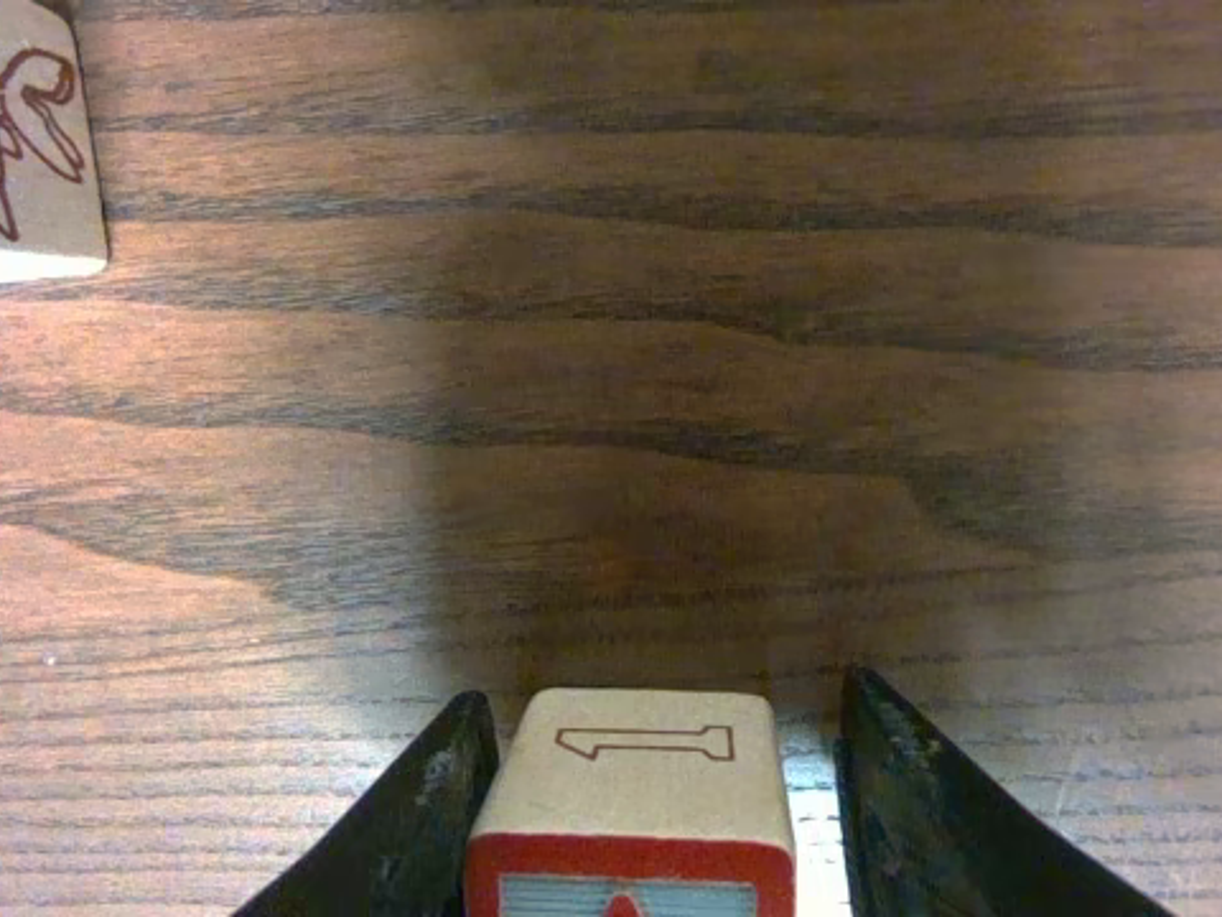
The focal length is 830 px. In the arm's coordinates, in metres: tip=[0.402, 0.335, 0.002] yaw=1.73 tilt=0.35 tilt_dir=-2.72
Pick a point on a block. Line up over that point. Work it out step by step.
Block: at (635, 816)
Where the gripper would land: (644, 758)
Error right in the picture ≈ 0.001 m
Error up in the picture ≈ 0.002 m
Picture right, in the arm's axes = (cos(yaw), sin(yaw)) = (cos(1.73), sin(1.73)) = (-0.159, 0.987)
Picture up, in the arm's axes = (-sin(yaw), cos(yaw)) = (-0.987, -0.159)
Move = error right × picture right + error up × picture up = 0.001 × (-0.159, 0.987) + 0.002 × (-0.987, -0.159) = (-0.002, 0.001) m
New position = tip + move = (0.402, 0.335) + (-0.002, 0.001) = (0.400, 0.336) m
Length of the move = √((-0.002)² + 0.001²) = 0.002 m
Lined up already (within 0.02 m)? 0.002 < 0.02, so yes
